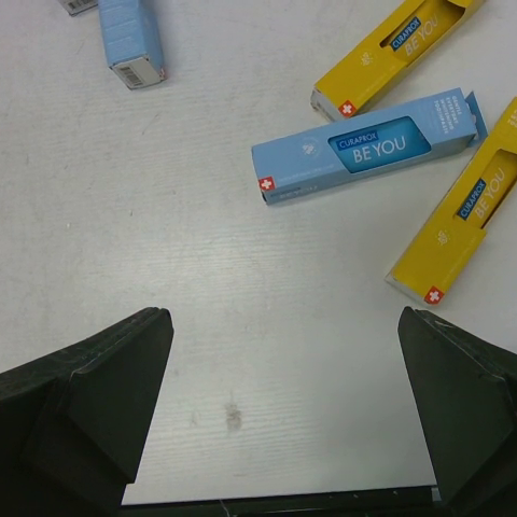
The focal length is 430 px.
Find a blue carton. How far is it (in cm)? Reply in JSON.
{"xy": [436, 126], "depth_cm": 29.7}
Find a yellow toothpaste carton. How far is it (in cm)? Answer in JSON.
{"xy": [453, 232], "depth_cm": 28.4}
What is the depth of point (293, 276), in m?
0.324
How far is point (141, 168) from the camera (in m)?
0.346
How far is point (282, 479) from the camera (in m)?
0.304
